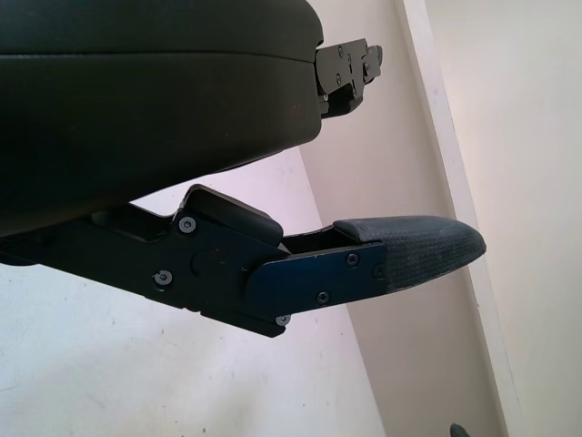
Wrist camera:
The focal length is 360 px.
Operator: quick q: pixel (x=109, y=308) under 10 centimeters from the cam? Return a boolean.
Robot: false
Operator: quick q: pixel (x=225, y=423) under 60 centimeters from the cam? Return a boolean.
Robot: true
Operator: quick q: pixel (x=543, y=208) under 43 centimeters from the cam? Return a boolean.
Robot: false
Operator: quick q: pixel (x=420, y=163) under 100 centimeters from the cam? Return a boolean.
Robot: true
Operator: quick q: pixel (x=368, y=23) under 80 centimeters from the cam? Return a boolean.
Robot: true
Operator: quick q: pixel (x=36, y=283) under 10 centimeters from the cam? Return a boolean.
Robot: false
